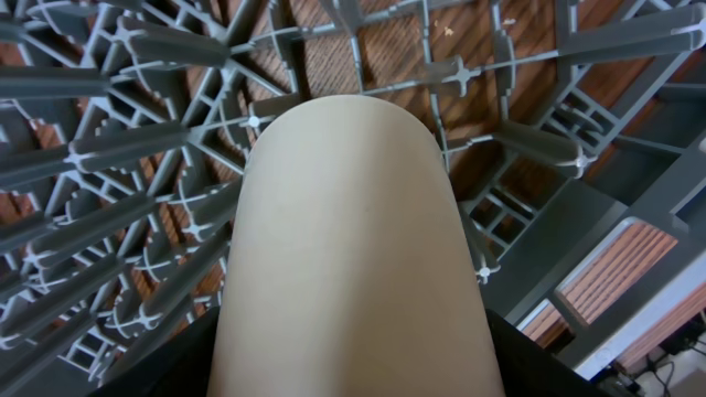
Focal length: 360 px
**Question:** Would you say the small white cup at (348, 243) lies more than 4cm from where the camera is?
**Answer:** Yes.

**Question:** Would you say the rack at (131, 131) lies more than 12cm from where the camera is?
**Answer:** Yes.

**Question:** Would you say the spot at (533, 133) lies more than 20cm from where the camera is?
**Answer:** No.

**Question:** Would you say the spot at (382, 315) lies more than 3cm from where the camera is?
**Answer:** Yes.

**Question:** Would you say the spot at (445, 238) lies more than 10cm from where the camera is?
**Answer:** No.

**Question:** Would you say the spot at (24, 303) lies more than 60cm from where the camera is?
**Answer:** No.

